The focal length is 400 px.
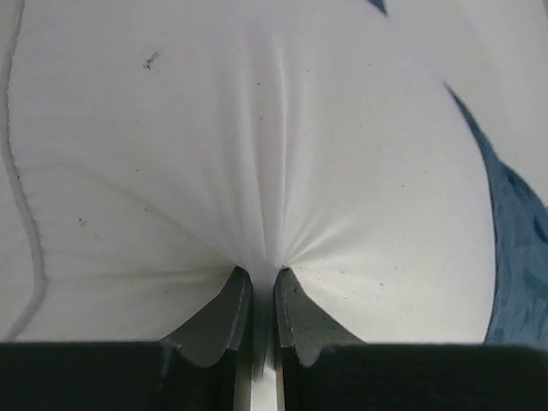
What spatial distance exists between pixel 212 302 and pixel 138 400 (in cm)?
7.0

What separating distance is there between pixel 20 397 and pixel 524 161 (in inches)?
32.94

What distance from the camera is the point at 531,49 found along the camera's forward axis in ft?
1.963

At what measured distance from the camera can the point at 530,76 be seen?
2.046 feet

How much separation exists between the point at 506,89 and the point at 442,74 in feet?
0.539

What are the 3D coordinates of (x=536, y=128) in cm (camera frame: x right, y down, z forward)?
(45.2, -13.2, 70.0)

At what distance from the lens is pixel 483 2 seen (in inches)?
19.70

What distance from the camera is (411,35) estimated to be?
0.453 meters

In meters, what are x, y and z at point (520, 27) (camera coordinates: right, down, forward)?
(0.339, -0.245, 0.562)

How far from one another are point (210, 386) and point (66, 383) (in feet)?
0.059

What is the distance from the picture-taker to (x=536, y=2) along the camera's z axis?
56.1cm

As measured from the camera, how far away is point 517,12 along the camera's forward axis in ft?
1.792

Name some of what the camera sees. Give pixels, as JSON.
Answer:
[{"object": "pillow", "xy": [245, 132]}]

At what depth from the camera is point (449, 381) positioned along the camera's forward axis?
1.24 inches

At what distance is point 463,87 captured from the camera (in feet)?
1.767
